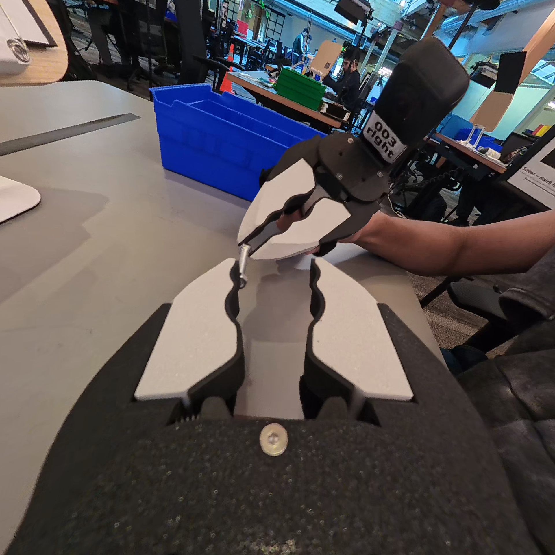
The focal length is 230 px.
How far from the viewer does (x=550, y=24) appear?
2.543 metres

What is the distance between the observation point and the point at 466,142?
6.708ft

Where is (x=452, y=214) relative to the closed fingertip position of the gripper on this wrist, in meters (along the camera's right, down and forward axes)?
(2.295, -0.818, 2.908)

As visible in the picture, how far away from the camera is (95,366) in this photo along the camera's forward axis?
6.39 inches

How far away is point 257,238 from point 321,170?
146 millimetres

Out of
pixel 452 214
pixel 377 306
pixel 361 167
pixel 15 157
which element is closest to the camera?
pixel 377 306

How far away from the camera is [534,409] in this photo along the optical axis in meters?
0.238

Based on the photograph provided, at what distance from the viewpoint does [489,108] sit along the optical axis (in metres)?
1.835

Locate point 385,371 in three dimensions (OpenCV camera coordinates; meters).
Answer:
(0.031, 0.027, 0.067)

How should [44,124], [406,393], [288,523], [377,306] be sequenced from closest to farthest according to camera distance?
1. [288,523]
2. [406,393]
3. [377,306]
4. [44,124]

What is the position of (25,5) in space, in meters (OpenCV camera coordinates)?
(-0.197, -0.212, 0.182)

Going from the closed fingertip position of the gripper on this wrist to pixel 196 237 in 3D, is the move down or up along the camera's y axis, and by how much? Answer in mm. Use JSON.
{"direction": "up", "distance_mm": 40}

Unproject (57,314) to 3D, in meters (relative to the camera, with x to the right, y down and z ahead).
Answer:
(-0.168, 0.028, 0.177)

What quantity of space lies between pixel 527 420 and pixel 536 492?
0.069 m

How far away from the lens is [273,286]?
10.80 inches

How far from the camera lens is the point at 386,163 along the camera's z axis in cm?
20.7

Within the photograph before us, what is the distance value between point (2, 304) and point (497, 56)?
272.23 inches

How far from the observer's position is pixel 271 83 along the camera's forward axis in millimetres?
1669

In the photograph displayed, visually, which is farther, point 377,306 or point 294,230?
point 294,230

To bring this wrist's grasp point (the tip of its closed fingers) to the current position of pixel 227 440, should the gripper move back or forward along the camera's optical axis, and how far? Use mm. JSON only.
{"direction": "back", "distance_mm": 94}

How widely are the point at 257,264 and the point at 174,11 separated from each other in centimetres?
448.3

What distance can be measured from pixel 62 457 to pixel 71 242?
0.805ft

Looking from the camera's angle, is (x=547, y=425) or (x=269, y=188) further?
(x=547, y=425)

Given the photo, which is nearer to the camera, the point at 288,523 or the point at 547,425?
the point at 288,523

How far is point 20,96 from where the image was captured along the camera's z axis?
0.391 metres

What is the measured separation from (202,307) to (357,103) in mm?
3909

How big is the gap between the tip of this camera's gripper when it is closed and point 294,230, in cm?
4.9
